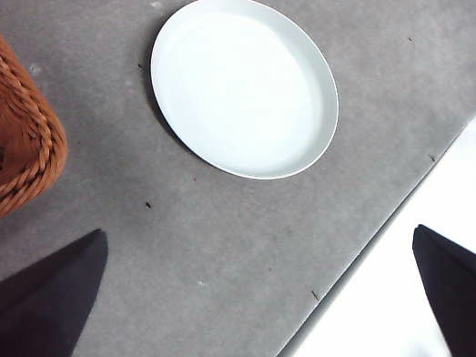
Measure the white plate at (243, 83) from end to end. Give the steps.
Physical span ≈ 18.7 cm
Edge pixels: (173, 16), (316, 159)
Apparent span = √((316 − 173)² + (159 − 16)²) = 202 px
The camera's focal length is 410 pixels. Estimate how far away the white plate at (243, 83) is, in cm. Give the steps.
Depth = focal length × physical span ÷ apparent span = 410 × 18.7 ÷ 202 = 38.0 cm
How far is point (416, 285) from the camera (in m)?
0.403
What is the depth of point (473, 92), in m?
0.552
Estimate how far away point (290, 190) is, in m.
0.382
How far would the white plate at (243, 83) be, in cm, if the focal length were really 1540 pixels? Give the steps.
Depth = focal length × physical span ÷ apparent span = 1540 × 18.7 ÷ 202 = 142.6 cm
